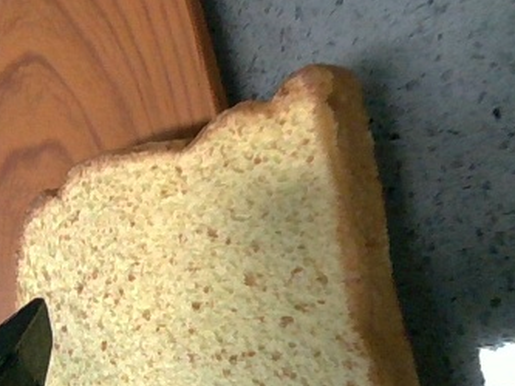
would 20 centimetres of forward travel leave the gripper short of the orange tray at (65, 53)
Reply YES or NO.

NO.

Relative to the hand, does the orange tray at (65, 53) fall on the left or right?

Left.

